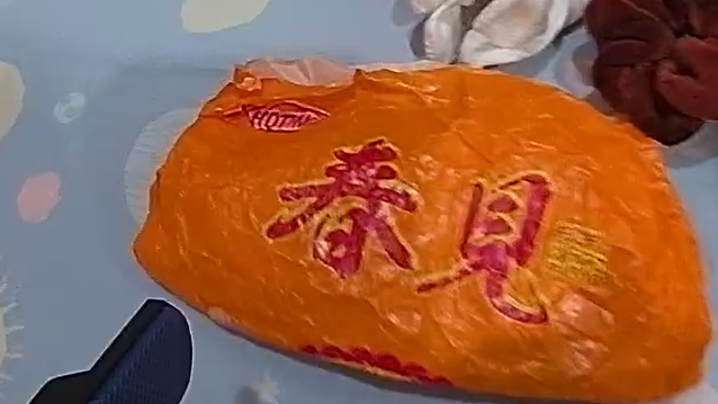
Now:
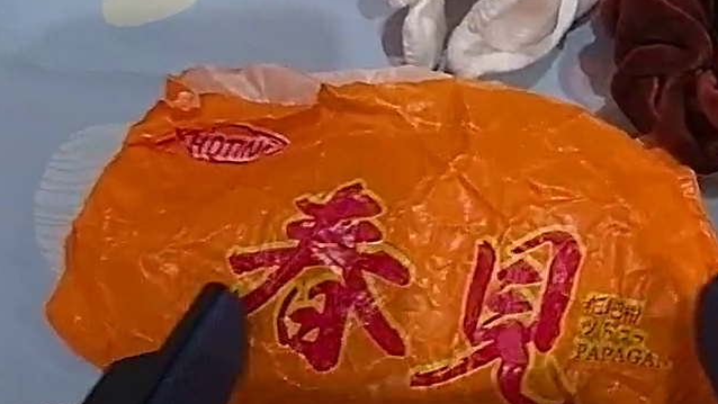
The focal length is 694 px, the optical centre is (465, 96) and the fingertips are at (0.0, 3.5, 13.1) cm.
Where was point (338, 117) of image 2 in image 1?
[368, 95]
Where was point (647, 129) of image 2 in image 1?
[620, 109]
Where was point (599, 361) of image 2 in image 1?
[567, 278]
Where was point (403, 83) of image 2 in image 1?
[420, 71]
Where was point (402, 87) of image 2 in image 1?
[419, 74]
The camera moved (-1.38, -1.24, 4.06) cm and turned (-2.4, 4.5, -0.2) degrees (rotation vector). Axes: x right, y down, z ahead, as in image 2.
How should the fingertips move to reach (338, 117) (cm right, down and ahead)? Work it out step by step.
In image 1: (368, 95)
Lens distortion: small
Corrected for the turn = (368, 95) rotated by (2.4, -4.5, 0.2) degrees = (312, 65)
Disparity in y = 65 - 117 = -52 px
Pixels from centre = 65 - 96 = -31 px
Depth = (focal length * move down - pixels from centre * move ahead) / disparity = (694 * (-1.24) - (-31) * 4.06) / (-52) = (-860.56 - (-125.86)) / (-52) = -734.7 / (-52) = 14.1 cm
Right of the camera = (x - centre x) * depth / focal length = (338 - 465) * 14.1 / 694 = -2.6 cm
Down from the camera = (y - centre y) * depth / focal length = (117 - 96) * 14.1 / 694 = 0.4 cm
From the fingertips = (right, down, depth) - fingertips = (-2.6, 0.4, 14.1) - (0.0, 3.5, 13.1) = (-2.6, -3.1, 1.0) cm
Between the fingers? no
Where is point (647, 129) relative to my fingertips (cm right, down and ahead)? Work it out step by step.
In image 1: (620, 109)
Lens distortion: small
Corrected for the turn = (620, 109) rotated by (2.4, -4.5, 0.2) degrees = (564, 80)
Disparity in x = 564 - 647 = -83 px
Pixels from centre = 564 - 465 = 99 px
Depth = (focal length * move right - pixels from centre * move ahead) / disparity = (694 * (-1.38) - 99 * 4.06) / (-83) = (-957.72 - 401.94) / (-83) = -1359.66 / (-83) = 16.4 cm
Right of the camera = (x - centre x) * depth / focal length = (647 - 465) * 16.4 / 694 = 4.3 cm
Down from the camera = (y - centre y) * depth / focal length = (129 - 96) * 16.4 / 694 = 0.8 cm
From the fingertips = (right, down, depth) - fingertips = (4.3, 0.8, 16.4) - (0.0, 3.5, 13.1) = (4.3, -2.7, 3.3) cm
Between the fingers? no
